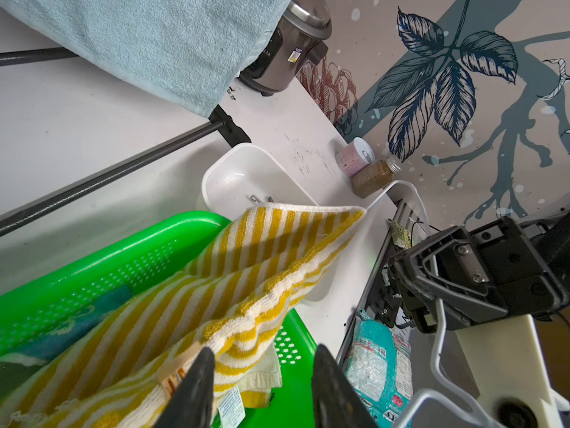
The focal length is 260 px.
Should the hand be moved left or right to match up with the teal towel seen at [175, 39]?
Left

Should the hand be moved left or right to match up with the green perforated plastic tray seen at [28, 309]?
Left

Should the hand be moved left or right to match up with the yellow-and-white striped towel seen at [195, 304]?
Left

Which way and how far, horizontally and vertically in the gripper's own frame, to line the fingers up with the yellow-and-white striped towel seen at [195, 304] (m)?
Left 0.057 m, then down 0.075 m

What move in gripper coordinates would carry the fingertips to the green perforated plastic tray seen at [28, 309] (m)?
Left 0.167 m, then down 0.053 m, then forward 0.070 m

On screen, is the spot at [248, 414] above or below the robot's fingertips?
Below

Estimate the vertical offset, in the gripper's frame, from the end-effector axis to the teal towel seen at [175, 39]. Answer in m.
Up 0.122 m

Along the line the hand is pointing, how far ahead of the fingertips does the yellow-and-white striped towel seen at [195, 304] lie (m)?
0.096 m

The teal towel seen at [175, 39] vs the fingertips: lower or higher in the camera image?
Higher

